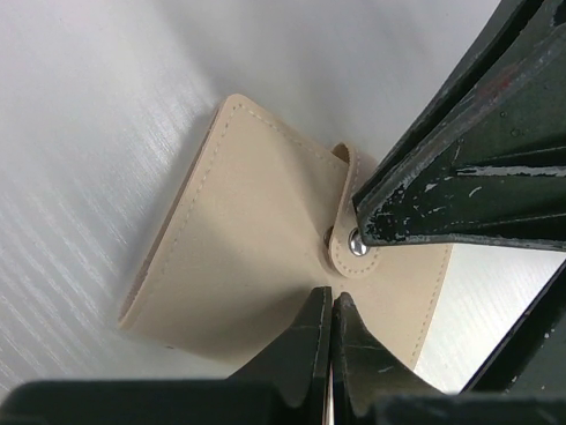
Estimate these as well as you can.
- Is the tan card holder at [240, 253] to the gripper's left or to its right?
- left
